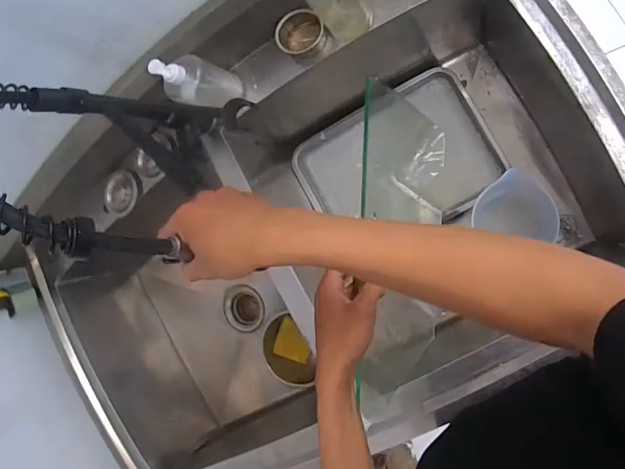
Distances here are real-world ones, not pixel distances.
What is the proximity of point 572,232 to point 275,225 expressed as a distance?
0.749 metres

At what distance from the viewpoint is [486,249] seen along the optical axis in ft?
0.888

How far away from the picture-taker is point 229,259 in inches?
13.51

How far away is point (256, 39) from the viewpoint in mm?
653

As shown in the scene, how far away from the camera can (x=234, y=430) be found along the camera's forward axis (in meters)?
1.066

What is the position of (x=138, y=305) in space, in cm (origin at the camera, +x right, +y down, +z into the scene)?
(-46.7, 17.4, 109.2)

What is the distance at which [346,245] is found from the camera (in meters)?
0.312

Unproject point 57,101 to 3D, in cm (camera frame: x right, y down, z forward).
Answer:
(-28.4, -15.0, 40.8)

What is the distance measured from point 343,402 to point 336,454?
0.055 metres

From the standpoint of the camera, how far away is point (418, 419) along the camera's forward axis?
0.660 meters

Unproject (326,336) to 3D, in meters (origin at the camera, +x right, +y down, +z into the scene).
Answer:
(0.013, 0.101, 0.432)

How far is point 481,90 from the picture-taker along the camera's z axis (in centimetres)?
85.8

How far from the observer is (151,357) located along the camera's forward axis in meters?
1.026

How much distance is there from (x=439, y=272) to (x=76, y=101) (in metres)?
0.428

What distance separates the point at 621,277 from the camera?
9.04 inches
